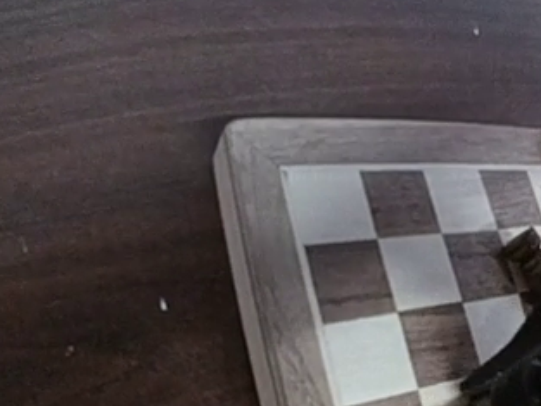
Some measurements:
distance from camera to the point at column 405, row 299: 21 cm
distance from camera to the point at column 220, row 246: 23 cm
distance from camera to the point at column 502, row 353: 18 cm
distance from camera to the point at column 149, row 393: 20 cm
